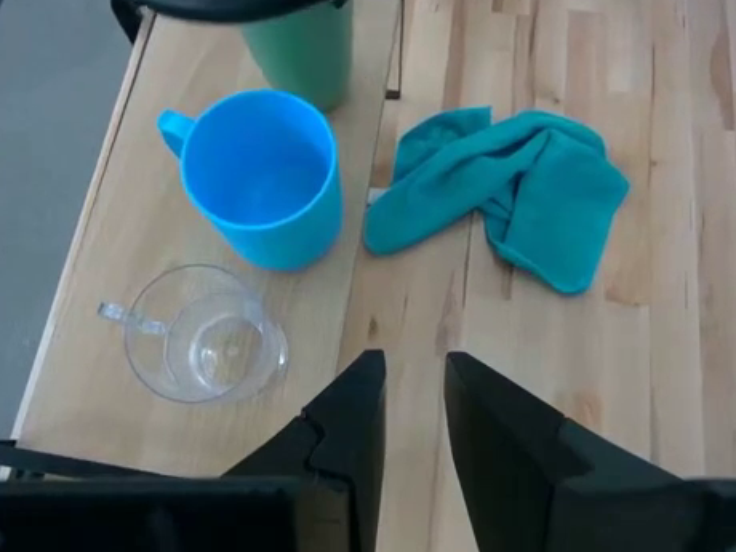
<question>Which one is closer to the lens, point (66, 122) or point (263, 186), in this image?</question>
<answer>Point (263, 186).</answer>
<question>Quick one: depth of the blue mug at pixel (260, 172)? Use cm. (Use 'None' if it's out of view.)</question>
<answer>About 34.8 cm.</answer>
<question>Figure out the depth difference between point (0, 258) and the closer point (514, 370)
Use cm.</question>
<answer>About 93.8 cm.</answer>
